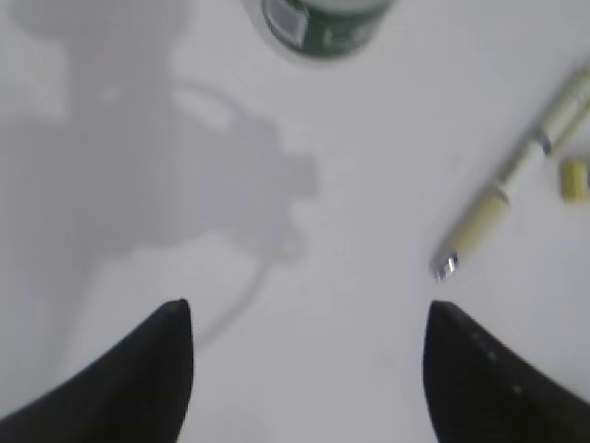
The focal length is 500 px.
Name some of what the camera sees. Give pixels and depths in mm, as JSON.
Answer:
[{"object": "cream pen", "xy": [516, 171], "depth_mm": 253}]

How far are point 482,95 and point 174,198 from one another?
0.166 meters

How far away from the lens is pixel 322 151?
25.3cm

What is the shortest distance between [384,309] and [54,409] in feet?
0.650

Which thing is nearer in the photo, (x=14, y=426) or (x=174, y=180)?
(x=14, y=426)

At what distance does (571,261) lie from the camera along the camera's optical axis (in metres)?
0.261

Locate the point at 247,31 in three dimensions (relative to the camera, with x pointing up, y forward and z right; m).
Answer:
(0.096, 0.251, -0.024)

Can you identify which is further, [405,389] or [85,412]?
[405,389]

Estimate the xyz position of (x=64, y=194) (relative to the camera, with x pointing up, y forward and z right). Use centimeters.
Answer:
(1.3, 24.5, -11.1)

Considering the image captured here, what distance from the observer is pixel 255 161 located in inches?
9.89

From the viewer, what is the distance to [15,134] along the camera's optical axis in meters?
0.244

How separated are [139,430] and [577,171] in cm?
24.3

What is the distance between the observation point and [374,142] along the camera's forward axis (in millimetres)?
255

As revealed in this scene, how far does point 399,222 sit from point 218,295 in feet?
0.321

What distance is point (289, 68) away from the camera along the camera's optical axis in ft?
0.828

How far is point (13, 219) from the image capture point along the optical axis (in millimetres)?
244

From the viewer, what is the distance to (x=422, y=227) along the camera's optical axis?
0.841 ft
